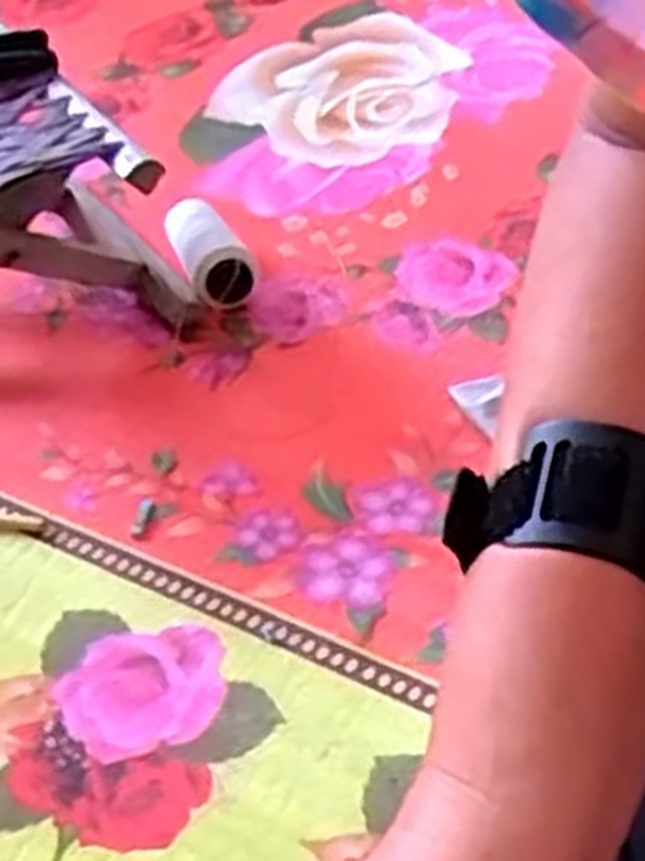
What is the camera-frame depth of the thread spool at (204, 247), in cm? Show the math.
Opposite edges: (181, 200), (242, 305)
Physical size parallel to the image plane ≈ 10.1 cm
Size in the image = √((242 - 181)² + (305 - 200)²) = 121 px
Focal length ≈ 1190 px
Depth = focal length · physical size / size in the image = 1190 · 10.1 / 121 = 99.3 cm
